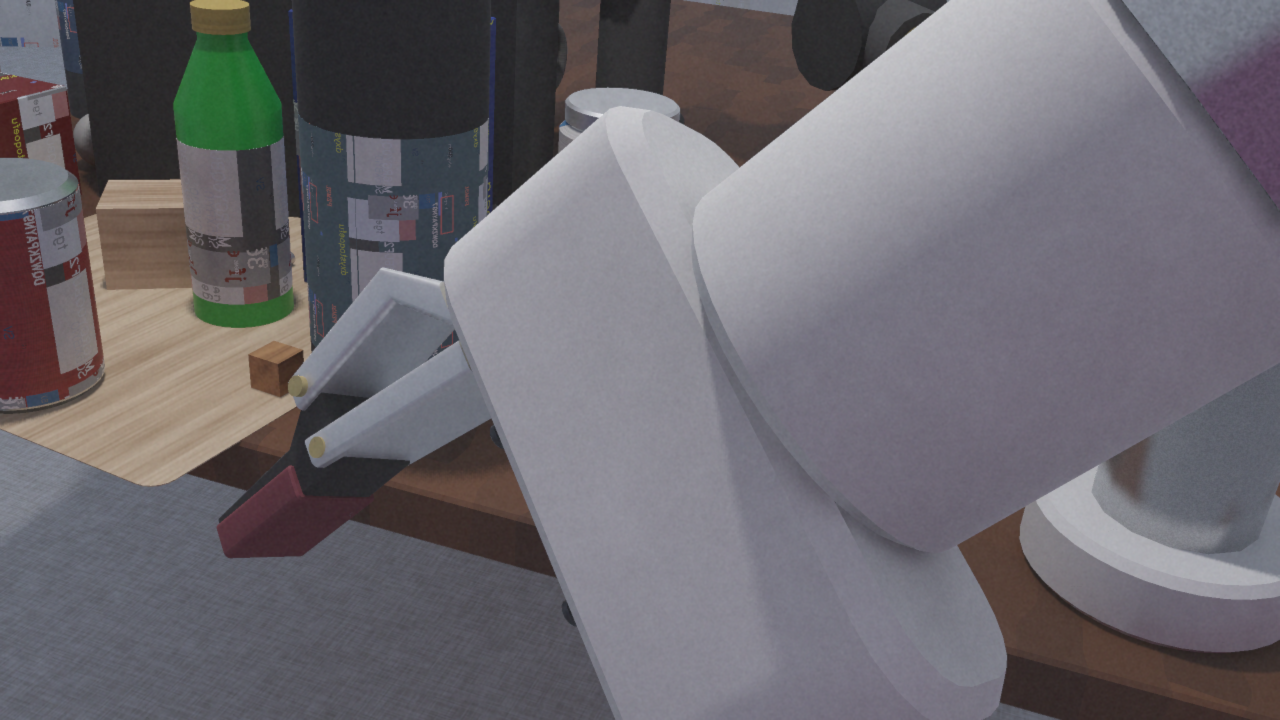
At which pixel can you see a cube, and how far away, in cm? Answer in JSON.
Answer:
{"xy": [143, 235], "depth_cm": 71.3}

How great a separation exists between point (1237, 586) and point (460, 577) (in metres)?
1.16

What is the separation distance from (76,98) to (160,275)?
384mm

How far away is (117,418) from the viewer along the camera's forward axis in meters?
0.59

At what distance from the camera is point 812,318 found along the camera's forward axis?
0.530 ft

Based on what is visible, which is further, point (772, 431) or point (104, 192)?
point (104, 192)

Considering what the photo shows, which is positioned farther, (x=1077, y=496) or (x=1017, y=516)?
(x=1017, y=516)

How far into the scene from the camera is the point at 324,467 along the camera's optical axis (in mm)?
248

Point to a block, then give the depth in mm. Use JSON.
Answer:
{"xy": [274, 367], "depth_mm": 616}

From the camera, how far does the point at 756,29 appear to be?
159.0cm

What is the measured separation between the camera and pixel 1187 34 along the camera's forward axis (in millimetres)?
139

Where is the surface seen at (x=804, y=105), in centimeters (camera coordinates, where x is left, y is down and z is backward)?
(-17.3, -26.7, -124.9)

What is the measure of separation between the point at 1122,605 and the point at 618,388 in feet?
1.24

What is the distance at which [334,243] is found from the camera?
550 mm

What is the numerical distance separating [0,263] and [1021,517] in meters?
0.50

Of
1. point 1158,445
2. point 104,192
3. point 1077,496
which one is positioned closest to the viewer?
point 1158,445

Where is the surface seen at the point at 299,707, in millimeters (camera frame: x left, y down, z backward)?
(371, 379, -1297)

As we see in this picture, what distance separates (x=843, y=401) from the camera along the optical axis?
0.530 ft

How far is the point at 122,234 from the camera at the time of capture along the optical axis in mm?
709
